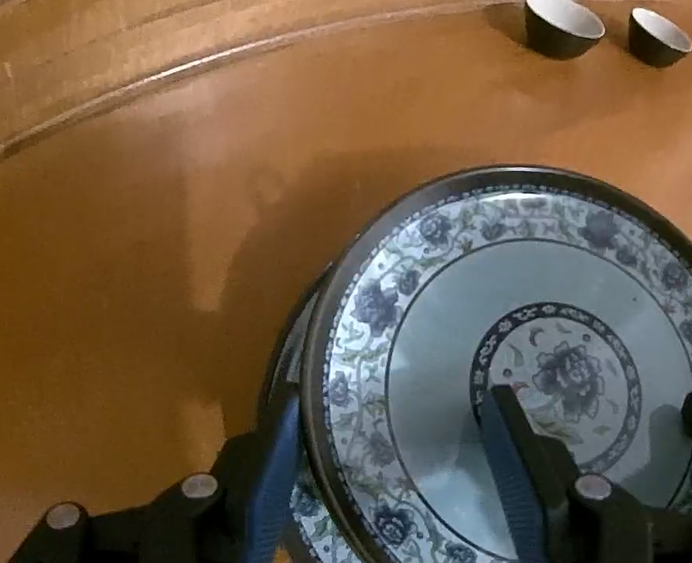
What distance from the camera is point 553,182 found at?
15.3 centimetres

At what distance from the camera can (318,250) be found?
200 millimetres

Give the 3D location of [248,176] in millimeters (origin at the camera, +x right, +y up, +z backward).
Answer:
(-47, 49, -218)

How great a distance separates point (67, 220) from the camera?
0.202 m

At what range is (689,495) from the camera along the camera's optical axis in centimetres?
10.5

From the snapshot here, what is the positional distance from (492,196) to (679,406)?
0.096 meters

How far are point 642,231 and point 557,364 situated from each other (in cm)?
6.3

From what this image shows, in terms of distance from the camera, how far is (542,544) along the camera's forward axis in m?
0.066

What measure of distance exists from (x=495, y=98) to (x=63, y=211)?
0.808 feet

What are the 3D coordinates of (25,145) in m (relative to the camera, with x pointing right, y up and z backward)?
(-0.191, 0.077, -0.224)

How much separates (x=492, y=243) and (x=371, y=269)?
42 millimetres

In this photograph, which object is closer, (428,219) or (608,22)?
(428,219)

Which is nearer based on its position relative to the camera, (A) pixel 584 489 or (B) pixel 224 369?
(A) pixel 584 489

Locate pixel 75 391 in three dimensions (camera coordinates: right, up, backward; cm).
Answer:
(-10.9, -4.4, -16.5)

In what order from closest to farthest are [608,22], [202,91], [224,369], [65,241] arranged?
[224,369] → [65,241] → [202,91] → [608,22]

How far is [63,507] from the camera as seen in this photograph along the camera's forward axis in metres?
0.070

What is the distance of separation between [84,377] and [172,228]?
7.6 centimetres

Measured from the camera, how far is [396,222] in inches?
5.71

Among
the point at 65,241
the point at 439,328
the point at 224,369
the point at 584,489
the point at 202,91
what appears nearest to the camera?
the point at 584,489

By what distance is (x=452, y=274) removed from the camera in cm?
14.4

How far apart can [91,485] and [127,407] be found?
0.035 meters

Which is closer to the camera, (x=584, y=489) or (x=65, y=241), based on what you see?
(x=584, y=489)

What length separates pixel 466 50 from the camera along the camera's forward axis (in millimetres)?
279
